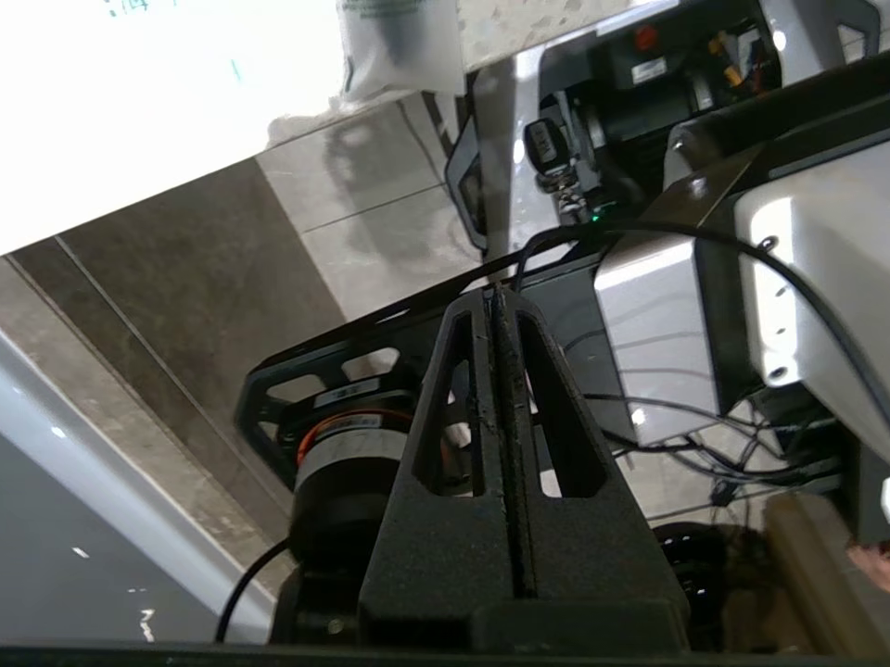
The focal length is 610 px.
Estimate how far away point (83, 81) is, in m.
0.184
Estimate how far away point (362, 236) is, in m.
1.077
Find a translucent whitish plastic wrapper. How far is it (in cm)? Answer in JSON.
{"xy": [400, 35], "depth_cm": 17.0}
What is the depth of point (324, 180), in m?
1.007
